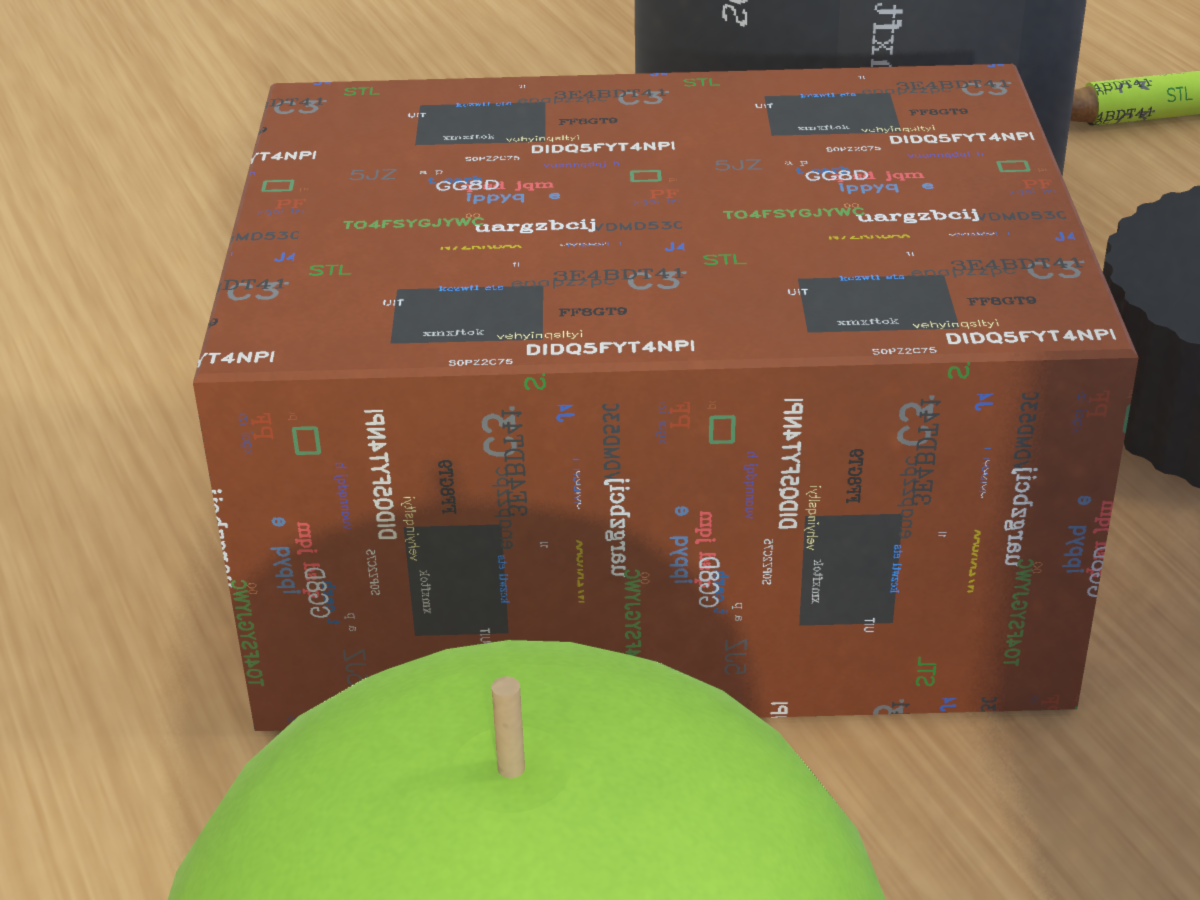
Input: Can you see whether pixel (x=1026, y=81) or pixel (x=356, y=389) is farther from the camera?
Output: pixel (x=1026, y=81)
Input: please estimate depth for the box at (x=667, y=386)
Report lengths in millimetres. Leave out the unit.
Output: 244
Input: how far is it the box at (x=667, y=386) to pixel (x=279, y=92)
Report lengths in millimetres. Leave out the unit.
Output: 96
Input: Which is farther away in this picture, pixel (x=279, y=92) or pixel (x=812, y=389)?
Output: pixel (x=279, y=92)
